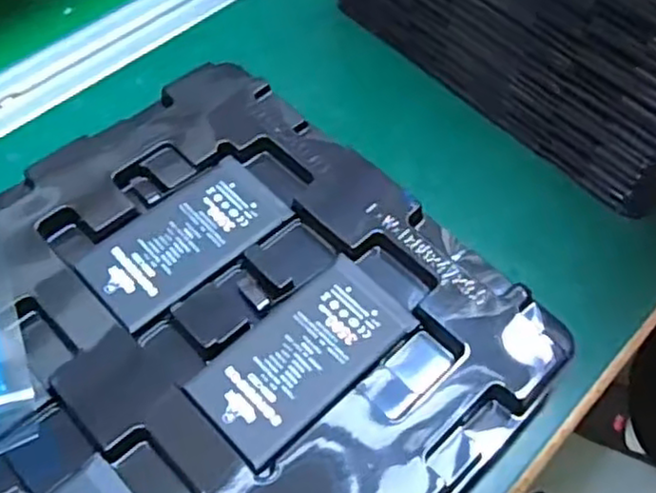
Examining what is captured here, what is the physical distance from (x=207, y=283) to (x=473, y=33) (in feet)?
0.626

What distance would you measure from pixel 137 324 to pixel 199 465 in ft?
0.207

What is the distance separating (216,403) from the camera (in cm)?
26.1

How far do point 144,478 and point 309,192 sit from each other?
0.138 metres

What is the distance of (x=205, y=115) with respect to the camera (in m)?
0.334

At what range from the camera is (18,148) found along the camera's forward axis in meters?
0.359

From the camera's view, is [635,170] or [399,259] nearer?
[399,259]

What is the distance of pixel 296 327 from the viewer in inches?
11.03

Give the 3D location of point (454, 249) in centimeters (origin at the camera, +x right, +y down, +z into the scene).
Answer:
(5.5, 0.1, 30.4)

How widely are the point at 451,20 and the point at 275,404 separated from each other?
22.4cm

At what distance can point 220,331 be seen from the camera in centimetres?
27.9

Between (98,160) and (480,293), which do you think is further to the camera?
(98,160)

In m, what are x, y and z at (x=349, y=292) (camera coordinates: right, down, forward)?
(0.009, 0.019, 0.289)

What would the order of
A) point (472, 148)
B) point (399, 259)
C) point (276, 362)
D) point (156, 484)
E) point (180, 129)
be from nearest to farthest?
point (156, 484) → point (276, 362) → point (399, 259) → point (180, 129) → point (472, 148)

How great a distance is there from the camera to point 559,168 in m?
0.369

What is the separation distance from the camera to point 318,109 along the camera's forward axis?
0.398 metres

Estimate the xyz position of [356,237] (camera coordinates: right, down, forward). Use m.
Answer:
(0.012, -0.004, 0.301)

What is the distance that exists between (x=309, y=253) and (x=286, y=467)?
90 millimetres

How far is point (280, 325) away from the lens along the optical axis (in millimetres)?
282

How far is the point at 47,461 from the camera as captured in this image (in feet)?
0.812

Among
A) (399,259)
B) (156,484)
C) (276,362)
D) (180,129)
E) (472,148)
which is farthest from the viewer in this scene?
(472,148)

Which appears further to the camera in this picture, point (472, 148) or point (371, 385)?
point (472, 148)

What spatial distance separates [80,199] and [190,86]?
7.9 centimetres
